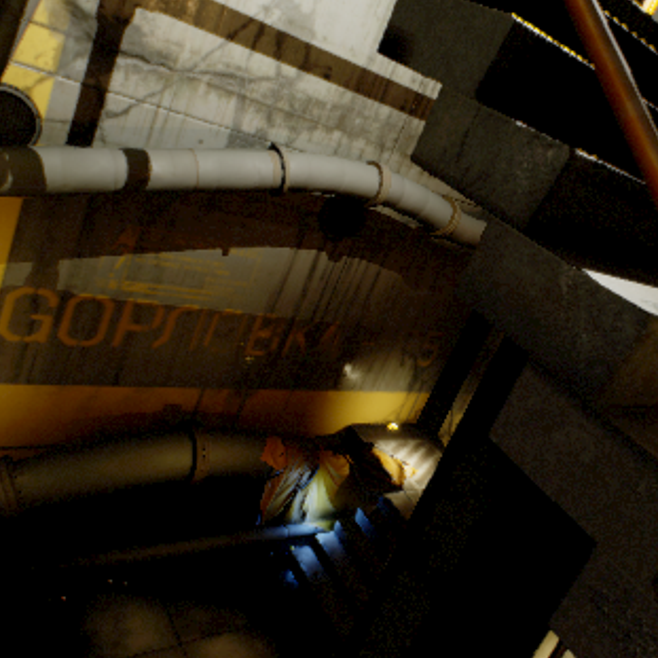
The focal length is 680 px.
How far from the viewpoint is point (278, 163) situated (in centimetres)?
837

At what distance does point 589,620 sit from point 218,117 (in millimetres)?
8490

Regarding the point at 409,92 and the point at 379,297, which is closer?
the point at 409,92

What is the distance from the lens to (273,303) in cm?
1097

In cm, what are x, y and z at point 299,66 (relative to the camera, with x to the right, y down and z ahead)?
(-33, -349, 906)

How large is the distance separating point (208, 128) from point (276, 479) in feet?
18.1

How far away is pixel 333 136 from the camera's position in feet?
32.3

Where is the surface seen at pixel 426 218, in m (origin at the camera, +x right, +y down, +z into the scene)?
(1.49, -1.65, 9.90)

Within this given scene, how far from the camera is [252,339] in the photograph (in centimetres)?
1117

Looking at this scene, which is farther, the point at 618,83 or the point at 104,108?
the point at 104,108

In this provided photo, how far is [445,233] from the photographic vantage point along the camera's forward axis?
33.3 ft

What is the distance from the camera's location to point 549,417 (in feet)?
5.04

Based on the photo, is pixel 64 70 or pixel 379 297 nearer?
pixel 64 70

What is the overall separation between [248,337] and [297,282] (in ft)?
3.81

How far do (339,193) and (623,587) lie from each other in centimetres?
801

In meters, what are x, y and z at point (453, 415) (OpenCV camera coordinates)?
(2.65, 1.77, 13.81)

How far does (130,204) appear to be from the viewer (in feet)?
29.8

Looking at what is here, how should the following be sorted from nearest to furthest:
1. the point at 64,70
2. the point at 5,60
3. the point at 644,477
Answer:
the point at 644,477 < the point at 5,60 < the point at 64,70

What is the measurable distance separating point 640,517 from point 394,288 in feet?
35.3

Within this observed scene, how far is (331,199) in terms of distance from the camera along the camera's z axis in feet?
34.0

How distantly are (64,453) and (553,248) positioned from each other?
904cm

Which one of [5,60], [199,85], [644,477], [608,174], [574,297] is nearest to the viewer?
[644,477]

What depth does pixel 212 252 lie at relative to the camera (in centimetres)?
1000
